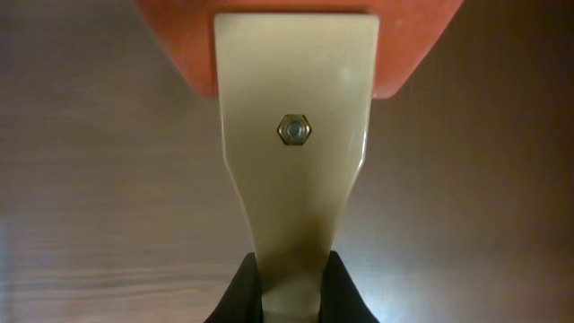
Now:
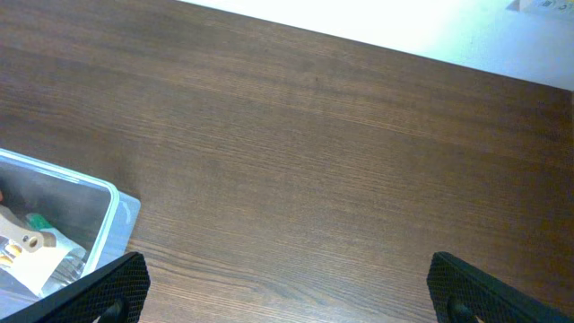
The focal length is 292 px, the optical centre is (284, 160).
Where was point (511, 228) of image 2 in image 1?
[544, 110]
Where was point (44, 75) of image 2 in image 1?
out of view
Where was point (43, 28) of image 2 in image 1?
out of view
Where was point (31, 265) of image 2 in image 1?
out of view
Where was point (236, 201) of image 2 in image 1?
[143, 178]
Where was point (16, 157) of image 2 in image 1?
out of view
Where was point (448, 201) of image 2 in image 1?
[451, 95]
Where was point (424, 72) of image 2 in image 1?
out of view
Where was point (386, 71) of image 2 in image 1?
out of view
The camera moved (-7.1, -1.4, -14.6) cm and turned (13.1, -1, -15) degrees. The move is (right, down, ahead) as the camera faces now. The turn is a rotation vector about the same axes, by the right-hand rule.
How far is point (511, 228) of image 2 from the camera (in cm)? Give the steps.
In image 1: (544, 110)
Lens distortion: small
Without the rotation = (544, 110) rotated by (-13.1, 1, 15) degrees = (552, 248)
Parallax in x = 552 - 511 = 41 px
Pixels from centre = 552 - 284 = 268 px
Depth = (focal length * move right - pixels from centre * move ahead) / parallax = (292 * (-7.1) - 268 * (-14.6)) / 41 = (-2073.2 - (-3912.8)) / 41 = 1839.6 / 41 = 44.9 cm
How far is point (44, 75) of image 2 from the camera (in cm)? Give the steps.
In image 1: out of view, so can't triangulate
Estimated depth ~ 44.5 cm
